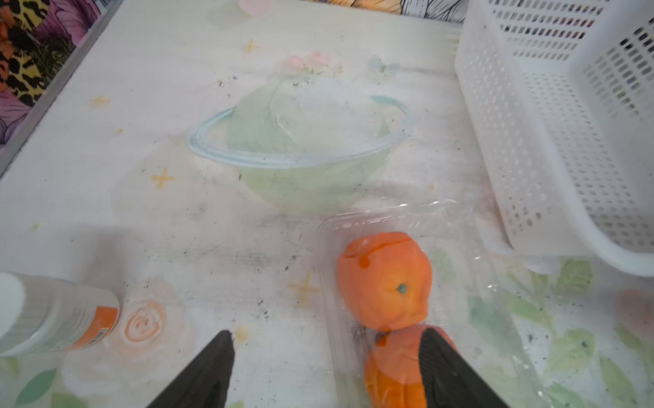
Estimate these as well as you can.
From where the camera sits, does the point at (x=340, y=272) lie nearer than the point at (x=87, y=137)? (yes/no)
yes
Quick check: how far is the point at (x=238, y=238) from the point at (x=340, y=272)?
4.2 inches
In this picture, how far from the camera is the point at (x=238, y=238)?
9.7 inches
